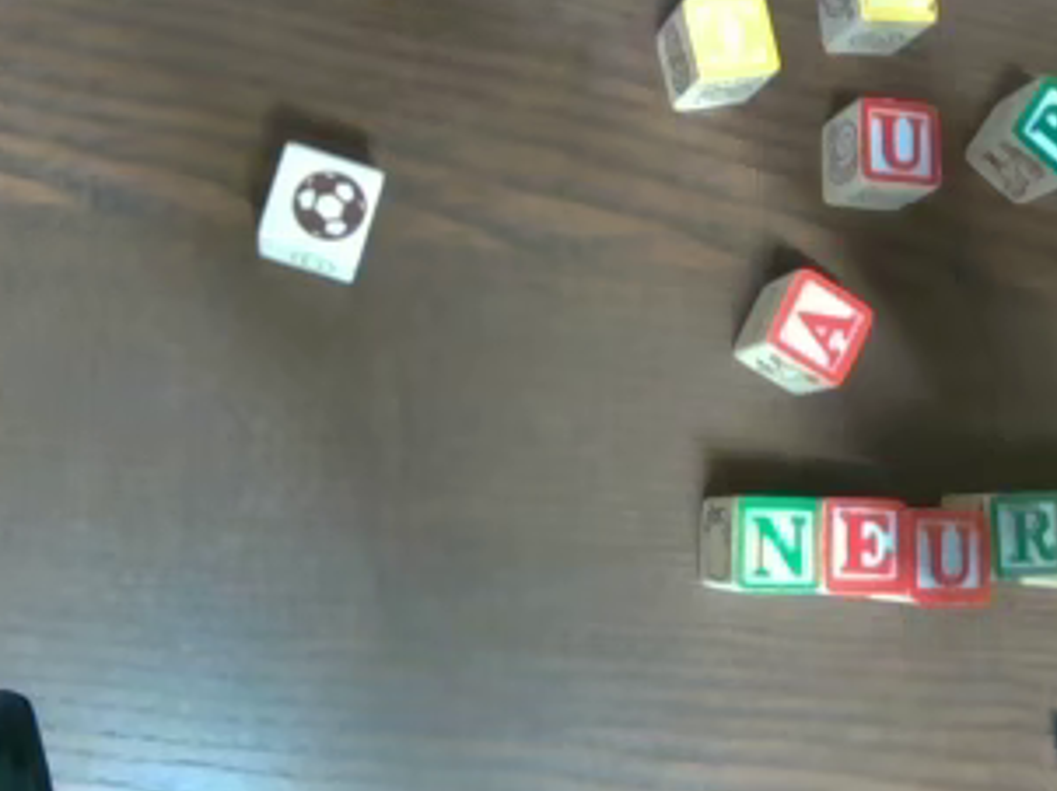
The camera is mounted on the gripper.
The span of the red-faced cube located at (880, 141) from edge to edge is four centimetres.
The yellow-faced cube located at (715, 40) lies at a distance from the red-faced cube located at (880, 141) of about seven centimetres.
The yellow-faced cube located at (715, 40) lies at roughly thirty-eight centimetres from the camera.
